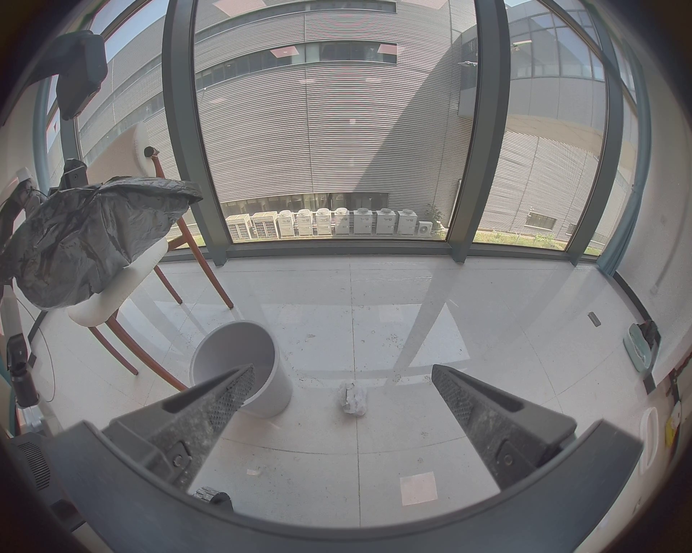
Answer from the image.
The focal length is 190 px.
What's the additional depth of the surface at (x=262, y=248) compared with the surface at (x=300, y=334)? 0.368 meters
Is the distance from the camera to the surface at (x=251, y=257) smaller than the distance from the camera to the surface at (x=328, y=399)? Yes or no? No
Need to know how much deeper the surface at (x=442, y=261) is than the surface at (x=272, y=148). 0.288 meters
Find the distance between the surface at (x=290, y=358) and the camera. 0.615 meters
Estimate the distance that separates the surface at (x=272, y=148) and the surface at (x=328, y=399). 1.100 meters
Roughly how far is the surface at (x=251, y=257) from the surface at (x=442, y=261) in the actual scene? 1.180 meters
